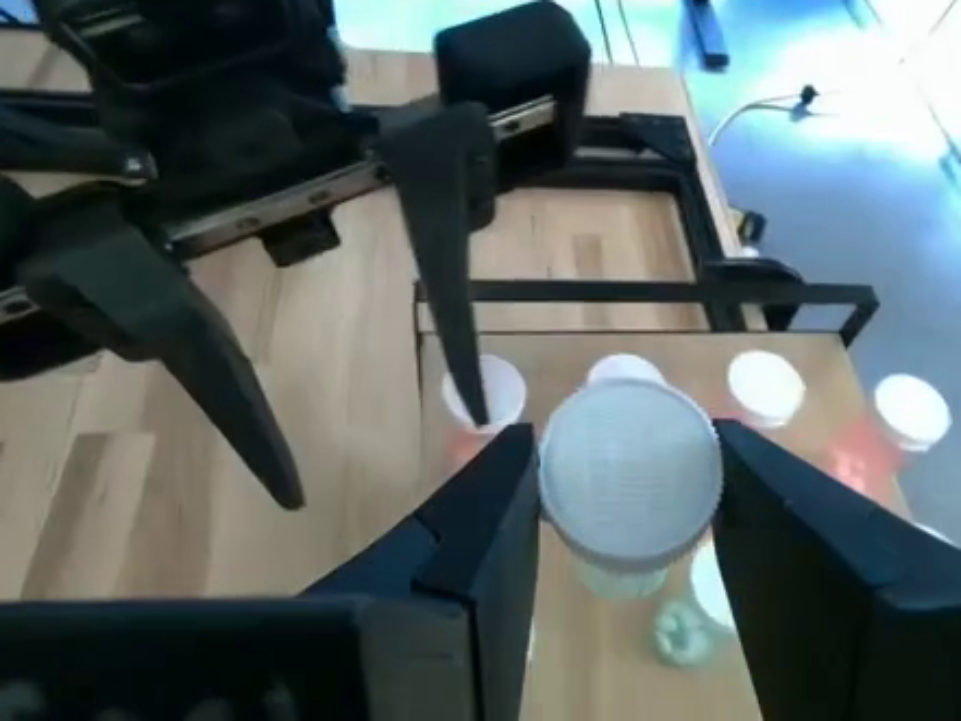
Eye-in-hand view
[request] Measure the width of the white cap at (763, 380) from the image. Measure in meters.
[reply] Looks like 0.027 m.
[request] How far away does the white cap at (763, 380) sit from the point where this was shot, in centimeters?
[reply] Roughly 24.2 cm.
